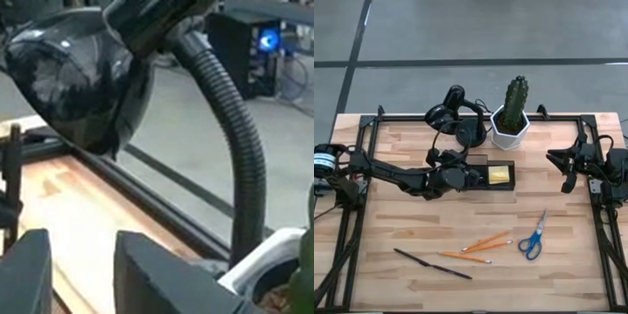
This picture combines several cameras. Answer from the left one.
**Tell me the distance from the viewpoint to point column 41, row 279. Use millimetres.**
82 millimetres, roughly.

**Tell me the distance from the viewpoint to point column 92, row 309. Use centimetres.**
Somewhere near 51.2 centimetres.

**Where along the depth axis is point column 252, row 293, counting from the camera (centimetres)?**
34.1 centimetres.

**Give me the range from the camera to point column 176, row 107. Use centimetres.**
353.8 centimetres or so.

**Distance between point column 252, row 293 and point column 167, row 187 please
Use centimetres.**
I get 224.9 centimetres.

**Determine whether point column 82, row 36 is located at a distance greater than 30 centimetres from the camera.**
yes

